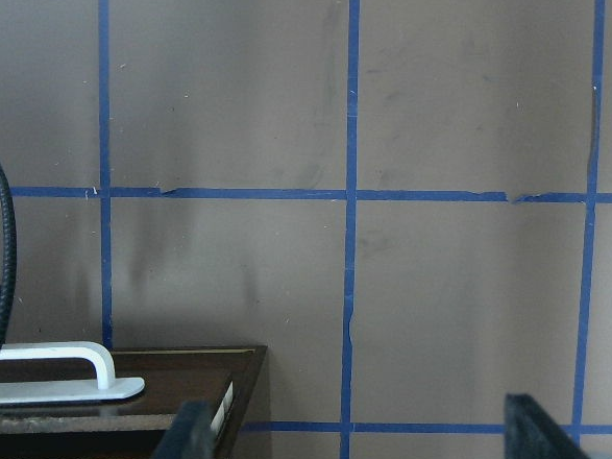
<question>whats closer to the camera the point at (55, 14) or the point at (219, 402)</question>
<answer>The point at (219, 402).</answer>
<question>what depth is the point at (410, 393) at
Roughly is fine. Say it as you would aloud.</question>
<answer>Forty-nine centimetres.</answer>
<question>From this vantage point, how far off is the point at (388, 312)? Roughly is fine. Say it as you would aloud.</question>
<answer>Forty-nine centimetres.</answer>
